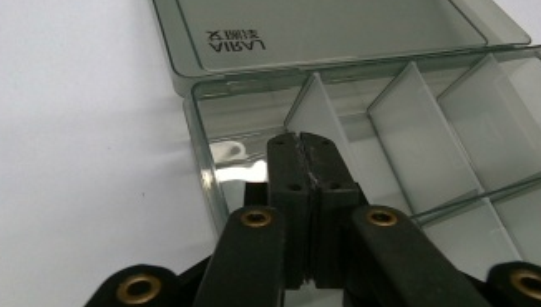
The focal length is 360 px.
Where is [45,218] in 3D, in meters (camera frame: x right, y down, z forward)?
(-0.083, 0.024, 0.133)

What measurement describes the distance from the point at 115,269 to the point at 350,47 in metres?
0.156

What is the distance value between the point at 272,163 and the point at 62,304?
90 millimetres

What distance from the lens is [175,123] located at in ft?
0.533

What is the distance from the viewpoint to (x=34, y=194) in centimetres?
13.5

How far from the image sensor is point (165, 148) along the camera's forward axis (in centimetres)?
15.6

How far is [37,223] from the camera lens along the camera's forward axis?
13.1 centimetres

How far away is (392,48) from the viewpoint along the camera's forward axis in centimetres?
20.3

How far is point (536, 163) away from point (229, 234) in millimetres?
158

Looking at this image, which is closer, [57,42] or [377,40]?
[57,42]

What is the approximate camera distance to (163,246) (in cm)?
13.8

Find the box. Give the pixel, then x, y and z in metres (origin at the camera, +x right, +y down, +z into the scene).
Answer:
(412, 123), at (0.064, -0.013, 0.162)

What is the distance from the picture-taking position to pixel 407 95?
0.530ft

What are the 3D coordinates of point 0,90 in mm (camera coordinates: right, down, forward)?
(-111, -26, 150)

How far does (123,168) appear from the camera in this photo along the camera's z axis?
0.148 metres

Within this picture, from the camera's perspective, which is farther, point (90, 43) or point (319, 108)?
point (90, 43)

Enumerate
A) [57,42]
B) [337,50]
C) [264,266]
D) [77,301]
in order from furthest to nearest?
[337,50] > [57,42] > [77,301] > [264,266]

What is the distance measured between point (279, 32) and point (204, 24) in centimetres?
3.8
